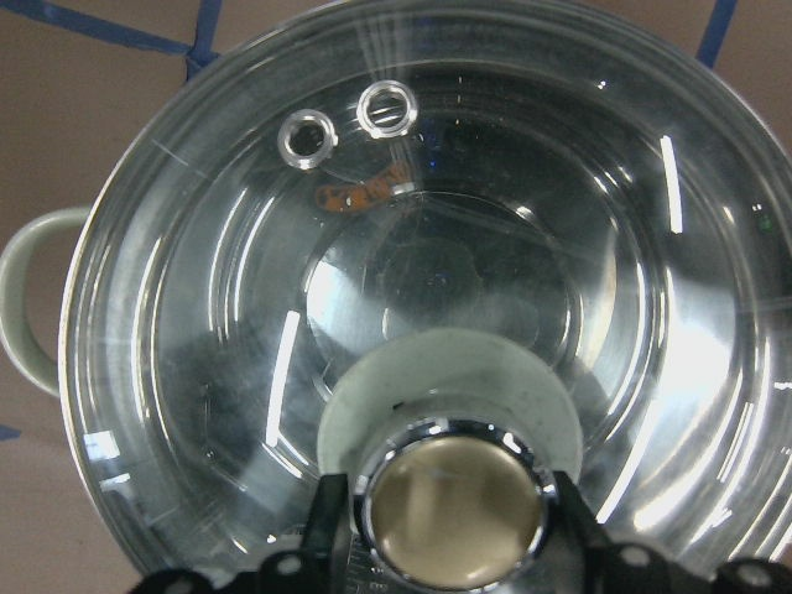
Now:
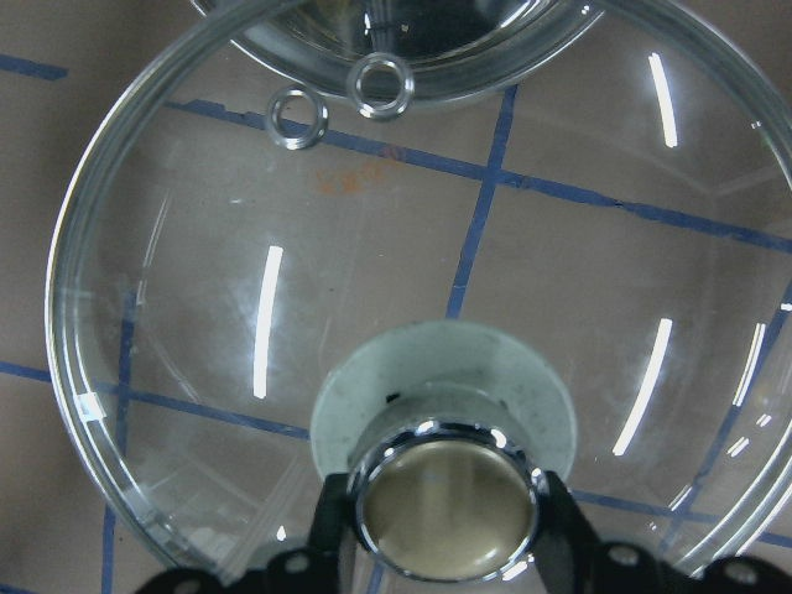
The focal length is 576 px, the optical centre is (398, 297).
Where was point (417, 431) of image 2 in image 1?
moved
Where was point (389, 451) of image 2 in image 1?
moved
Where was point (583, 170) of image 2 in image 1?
hidden
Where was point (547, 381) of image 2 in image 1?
moved
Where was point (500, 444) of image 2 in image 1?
moved
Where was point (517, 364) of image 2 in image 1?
moved
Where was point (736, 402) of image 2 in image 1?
out of view
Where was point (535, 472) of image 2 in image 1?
moved
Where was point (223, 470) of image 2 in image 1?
out of view
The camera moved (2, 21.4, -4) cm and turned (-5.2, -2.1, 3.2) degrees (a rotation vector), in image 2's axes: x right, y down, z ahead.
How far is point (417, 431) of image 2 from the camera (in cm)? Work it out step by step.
Match in image 1: it moved, so can't triangulate
Estimated depth ≈ 12.7 cm
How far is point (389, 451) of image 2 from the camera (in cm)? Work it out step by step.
Match in image 1: it moved, so can't triangulate
Estimated depth ≈ 12.7 cm
